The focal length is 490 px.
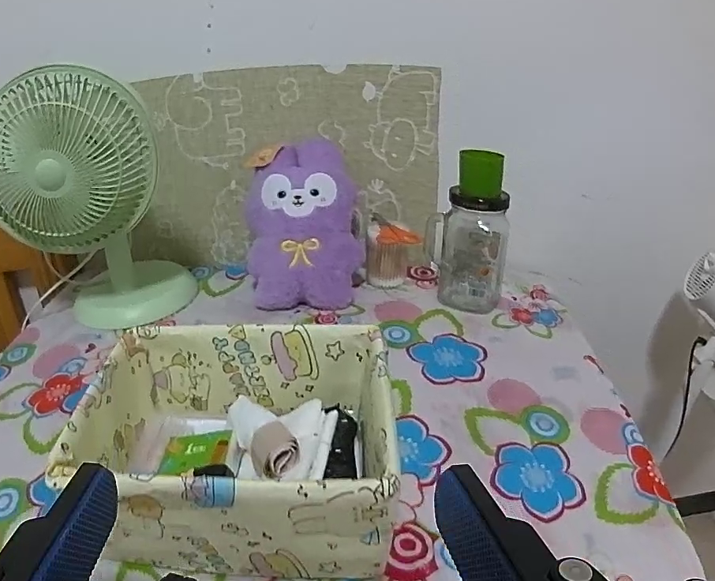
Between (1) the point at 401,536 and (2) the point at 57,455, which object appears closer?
(2) the point at 57,455

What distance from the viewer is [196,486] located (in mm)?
219

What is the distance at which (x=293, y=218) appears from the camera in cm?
57.1

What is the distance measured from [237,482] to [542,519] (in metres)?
0.231

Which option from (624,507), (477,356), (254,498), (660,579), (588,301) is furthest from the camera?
(588,301)

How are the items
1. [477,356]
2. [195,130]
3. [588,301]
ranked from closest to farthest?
[477,356] < [195,130] < [588,301]

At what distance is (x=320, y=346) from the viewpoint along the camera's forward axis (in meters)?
0.360

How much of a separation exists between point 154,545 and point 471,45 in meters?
0.660

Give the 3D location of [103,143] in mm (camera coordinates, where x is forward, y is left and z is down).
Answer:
(418, 243, -153)

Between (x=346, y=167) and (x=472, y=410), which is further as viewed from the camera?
(x=346, y=167)

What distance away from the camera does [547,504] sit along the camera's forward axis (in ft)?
1.073

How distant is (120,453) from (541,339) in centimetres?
45.5

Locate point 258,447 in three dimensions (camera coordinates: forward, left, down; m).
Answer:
(0.287, 0.060, 0.098)

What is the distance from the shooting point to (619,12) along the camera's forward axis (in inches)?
21.86

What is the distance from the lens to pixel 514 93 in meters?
0.619

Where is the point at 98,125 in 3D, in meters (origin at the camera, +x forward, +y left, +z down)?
(0.410, 0.246, -0.169)

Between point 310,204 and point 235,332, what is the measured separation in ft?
0.863

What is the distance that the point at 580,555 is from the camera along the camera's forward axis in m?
0.282

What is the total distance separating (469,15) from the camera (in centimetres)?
57.1

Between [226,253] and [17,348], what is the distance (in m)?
0.335

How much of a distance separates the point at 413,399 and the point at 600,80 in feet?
1.771

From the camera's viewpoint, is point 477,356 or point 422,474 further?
point 477,356

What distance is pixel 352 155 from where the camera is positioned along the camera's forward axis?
0.655 m
